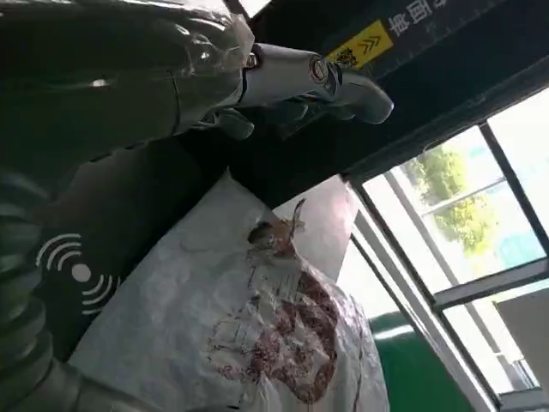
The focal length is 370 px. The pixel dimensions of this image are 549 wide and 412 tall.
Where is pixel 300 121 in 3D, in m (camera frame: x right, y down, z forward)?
(0.023, -0.072, 0.312)

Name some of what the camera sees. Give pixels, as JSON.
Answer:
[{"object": "parcel", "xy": [267, 326]}]

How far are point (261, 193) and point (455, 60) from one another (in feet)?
0.647

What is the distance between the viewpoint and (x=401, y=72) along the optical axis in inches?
10.56

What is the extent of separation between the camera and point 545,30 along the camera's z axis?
229 millimetres

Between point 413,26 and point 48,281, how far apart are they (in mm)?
284

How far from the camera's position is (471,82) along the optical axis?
0.841 feet

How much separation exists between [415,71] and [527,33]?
0.238 feet

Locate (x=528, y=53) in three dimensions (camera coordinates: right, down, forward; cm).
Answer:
(17.2, -10.3, 23.7)

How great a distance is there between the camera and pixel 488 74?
25.0 cm

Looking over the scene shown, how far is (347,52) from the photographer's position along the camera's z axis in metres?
0.274

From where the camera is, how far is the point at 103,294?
237 mm

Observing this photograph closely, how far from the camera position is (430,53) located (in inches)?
10.10

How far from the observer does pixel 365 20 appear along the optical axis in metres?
0.260
